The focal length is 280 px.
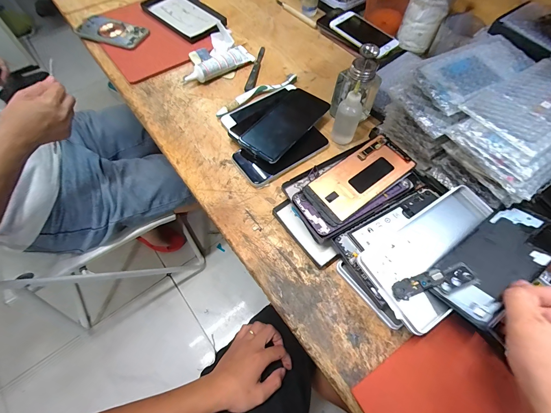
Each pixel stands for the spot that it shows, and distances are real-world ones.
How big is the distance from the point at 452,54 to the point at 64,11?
2.277 feet

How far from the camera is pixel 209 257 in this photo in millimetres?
1067

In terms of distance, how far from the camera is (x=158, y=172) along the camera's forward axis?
2.151 ft

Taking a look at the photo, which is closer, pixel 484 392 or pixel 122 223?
pixel 484 392

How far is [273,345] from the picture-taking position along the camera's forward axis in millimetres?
480

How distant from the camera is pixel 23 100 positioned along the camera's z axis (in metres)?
0.40

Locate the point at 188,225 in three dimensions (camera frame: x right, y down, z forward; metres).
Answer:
(-0.346, 0.077, 1.108)

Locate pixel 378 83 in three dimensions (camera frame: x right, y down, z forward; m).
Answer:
(0.158, -0.189, 0.425)

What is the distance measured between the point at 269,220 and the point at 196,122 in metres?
0.22

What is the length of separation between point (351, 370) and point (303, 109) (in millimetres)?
369

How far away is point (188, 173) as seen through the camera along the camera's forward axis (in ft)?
1.39

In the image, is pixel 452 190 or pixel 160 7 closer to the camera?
pixel 452 190

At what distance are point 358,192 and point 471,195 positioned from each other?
0.14 m

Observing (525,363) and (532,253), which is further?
(532,253)

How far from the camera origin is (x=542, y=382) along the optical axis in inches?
8.48

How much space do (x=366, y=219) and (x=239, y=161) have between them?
0.20m

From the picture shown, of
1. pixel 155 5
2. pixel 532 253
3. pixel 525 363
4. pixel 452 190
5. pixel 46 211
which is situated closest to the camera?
pixel 525 363

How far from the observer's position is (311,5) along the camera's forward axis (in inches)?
22.98

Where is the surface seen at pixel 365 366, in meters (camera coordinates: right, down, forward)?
(0.101, 0.180, 0.313)

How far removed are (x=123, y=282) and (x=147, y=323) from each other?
0.544 feet

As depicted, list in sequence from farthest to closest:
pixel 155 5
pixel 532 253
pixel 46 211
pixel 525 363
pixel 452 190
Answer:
pixel 155 5
pixel 46 211
pixel 452 190
pixel 532 253
pixel 525 363

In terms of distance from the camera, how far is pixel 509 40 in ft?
1.26

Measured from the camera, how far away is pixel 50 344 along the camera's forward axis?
89.6 cm
